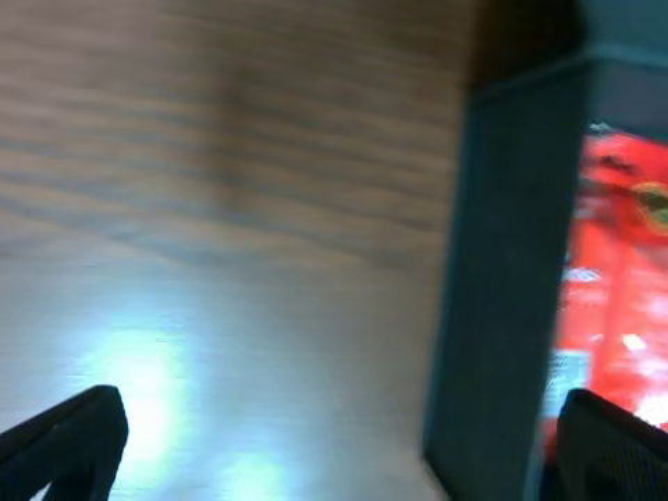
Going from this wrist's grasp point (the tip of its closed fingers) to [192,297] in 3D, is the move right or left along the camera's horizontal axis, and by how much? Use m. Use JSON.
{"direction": "left", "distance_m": 0.063}

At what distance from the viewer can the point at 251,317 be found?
0.209 metres

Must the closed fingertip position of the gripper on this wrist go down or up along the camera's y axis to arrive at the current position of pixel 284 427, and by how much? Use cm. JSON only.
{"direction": "down", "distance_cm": 5.3}

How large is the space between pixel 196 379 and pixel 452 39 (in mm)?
196

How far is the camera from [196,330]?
20.5cm

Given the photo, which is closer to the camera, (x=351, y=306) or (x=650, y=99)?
(x=650, y=99)

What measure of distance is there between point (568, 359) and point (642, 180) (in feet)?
0.292

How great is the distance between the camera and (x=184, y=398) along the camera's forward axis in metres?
0.208

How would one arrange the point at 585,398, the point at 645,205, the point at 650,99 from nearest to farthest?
the point at 585,398 → the point at 650,99 → the point at 645,205

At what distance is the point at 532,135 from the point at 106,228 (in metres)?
0.174

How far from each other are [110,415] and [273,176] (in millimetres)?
130

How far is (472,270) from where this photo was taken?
20.1cm

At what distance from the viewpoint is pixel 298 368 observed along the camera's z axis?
21.7 cm

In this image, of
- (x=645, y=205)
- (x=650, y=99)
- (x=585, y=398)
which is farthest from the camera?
(x=645, y=205)

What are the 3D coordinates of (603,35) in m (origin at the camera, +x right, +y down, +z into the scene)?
(0.082, -0.066, 0.136)

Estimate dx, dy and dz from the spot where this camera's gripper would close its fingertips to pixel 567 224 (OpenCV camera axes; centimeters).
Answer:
(7.4, -4.2, 4.8)

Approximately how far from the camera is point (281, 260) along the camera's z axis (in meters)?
0.207

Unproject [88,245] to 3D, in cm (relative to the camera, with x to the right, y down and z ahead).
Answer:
(-10.4, -0.2, 19.1)

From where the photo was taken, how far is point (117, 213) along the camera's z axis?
7.53 inches

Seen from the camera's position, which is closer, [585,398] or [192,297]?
[585,398]

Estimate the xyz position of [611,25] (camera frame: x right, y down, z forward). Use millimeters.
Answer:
(86, -70, 139)

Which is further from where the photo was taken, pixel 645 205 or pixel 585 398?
pixel 645 205

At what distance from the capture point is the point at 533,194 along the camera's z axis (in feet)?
0.529

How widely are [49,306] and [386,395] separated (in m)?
0.160

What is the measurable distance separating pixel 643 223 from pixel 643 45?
0.306 ft

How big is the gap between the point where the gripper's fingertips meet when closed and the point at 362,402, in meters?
0.138

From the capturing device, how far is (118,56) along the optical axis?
7.19 inches
